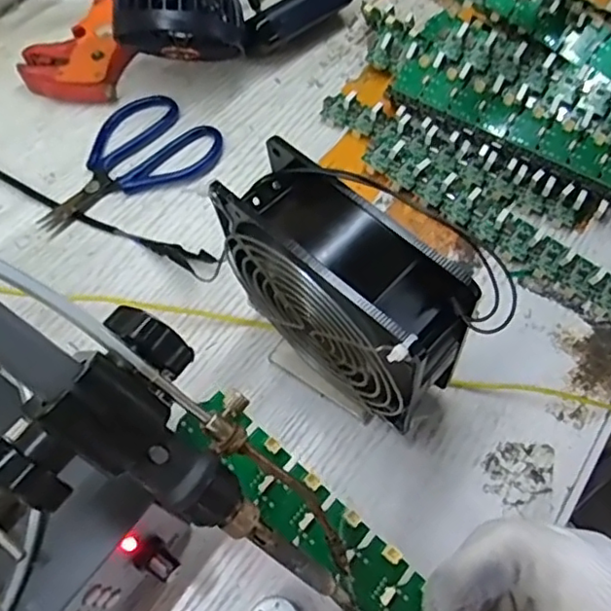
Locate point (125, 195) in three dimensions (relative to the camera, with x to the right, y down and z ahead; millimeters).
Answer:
(-118, -75, 421)

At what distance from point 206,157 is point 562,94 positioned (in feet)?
0.807

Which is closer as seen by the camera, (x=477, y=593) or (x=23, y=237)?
(x=477, y=593)

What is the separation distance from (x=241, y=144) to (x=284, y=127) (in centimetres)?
3.5

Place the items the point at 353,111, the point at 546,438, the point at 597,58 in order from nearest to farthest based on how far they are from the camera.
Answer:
the point at 546,438 < the point at 597,58 < the point at 353,111

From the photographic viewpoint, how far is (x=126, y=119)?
450mm

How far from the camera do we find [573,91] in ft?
1.247

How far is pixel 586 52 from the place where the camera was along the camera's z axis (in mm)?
383

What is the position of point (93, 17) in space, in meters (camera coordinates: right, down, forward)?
(-0.159, -0.220, 0.479)

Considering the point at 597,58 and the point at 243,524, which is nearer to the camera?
the point at 243,524

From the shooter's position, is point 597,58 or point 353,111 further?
point 353,111

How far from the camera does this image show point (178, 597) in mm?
308

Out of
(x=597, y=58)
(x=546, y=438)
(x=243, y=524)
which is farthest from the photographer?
(x=597, y=58)

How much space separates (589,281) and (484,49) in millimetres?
178

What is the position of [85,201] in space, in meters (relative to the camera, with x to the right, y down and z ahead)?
(-0.142, -0.069, 0.416)

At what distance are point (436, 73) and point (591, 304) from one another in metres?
0.191

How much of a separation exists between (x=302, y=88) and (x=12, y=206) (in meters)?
0.217

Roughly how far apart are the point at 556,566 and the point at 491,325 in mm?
96

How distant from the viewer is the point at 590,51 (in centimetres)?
38.2

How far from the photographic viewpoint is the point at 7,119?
461 mm

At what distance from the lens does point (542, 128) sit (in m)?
0.379

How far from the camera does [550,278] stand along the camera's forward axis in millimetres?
364

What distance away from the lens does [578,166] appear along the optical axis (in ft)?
1.212
